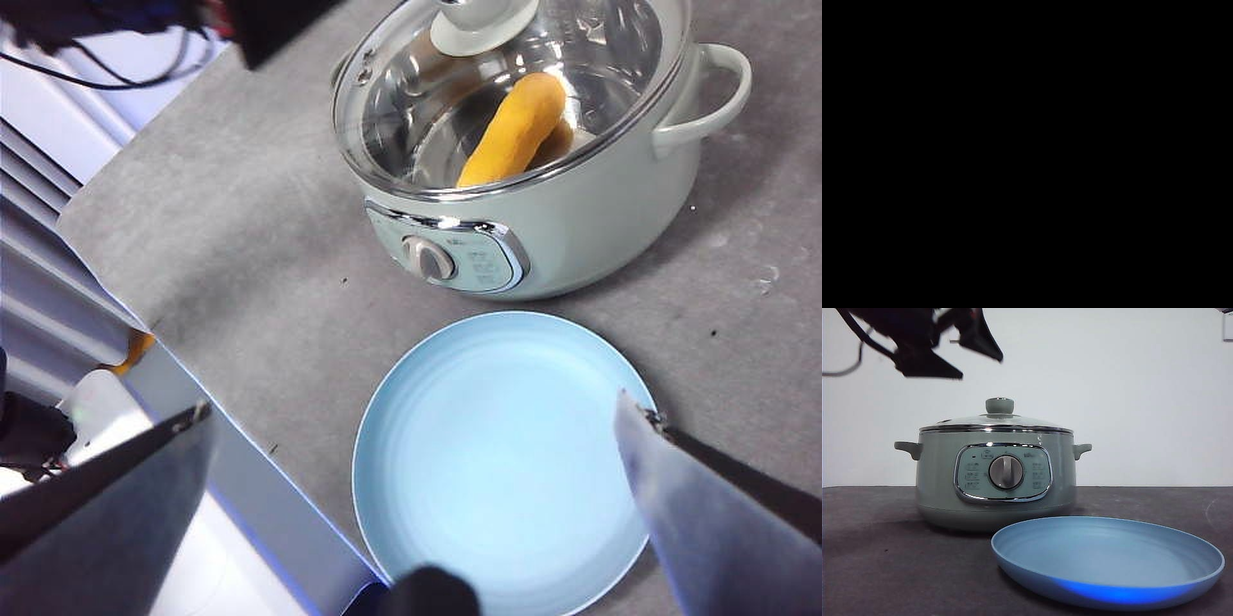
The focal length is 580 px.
how far in front of the tool tip is the plate located at <501, 462>, along the approach
Measure in meters. Digits only.
0.202

which way to nudge the arm for the corn located at <513, 129>, left or right
right

How should I move, left or right, to get my gripper in line with the plate located at <501, 462>?
right

The corn located at <513, 129> — depth? Measure in meters. Digits only.
0.424

